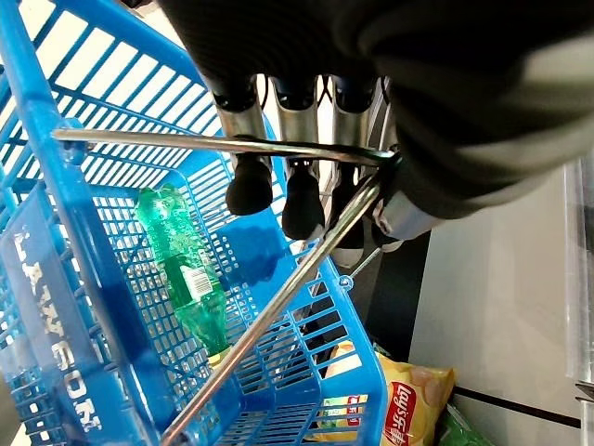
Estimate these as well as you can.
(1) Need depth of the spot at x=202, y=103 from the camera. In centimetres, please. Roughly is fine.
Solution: Around 32 centimetres
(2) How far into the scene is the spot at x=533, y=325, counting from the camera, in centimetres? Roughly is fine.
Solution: Around 45 centimetres
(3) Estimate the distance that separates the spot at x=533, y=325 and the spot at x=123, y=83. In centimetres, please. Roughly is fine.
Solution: Around 60 centimetres
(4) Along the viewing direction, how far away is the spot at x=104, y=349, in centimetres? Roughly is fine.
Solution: Around 16 centimetres
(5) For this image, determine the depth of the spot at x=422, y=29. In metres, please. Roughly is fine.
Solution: Around 0.04 metres
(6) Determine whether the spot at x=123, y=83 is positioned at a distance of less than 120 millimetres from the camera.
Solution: No
